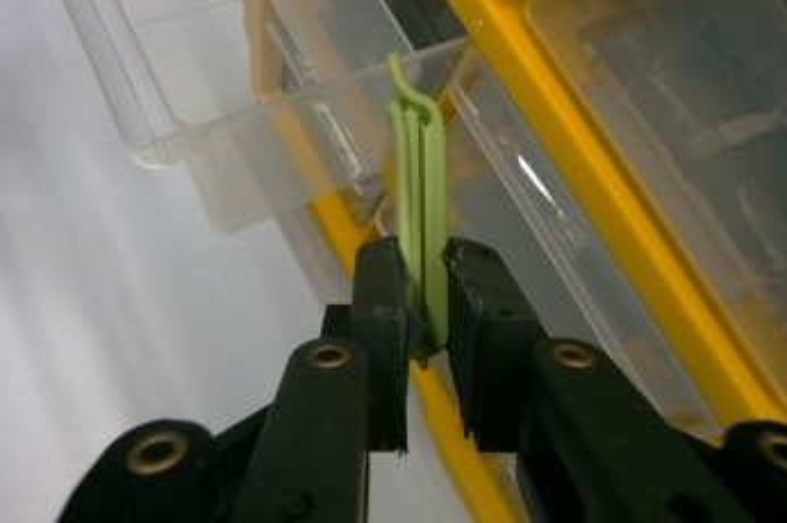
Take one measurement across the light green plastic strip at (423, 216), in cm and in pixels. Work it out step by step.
True span ≈ 4.7 cm
Edges: (414, 90), (434, 353)
Apparent span = √((434 - 414)² + (353 - 90)²) = 264 px
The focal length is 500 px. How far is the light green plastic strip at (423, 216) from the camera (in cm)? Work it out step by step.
Depth = focal length · true span / apparent span = 500 · 4.7 / 264 = 8.9 cm
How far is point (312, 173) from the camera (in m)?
0.175
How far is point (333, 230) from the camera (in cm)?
30.3
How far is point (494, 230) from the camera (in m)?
0.180
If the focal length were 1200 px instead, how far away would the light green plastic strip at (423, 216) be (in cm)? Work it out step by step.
Depth = focal length · true span / apparent span = 1200 · 4.7 / 264 = 21.4 cm
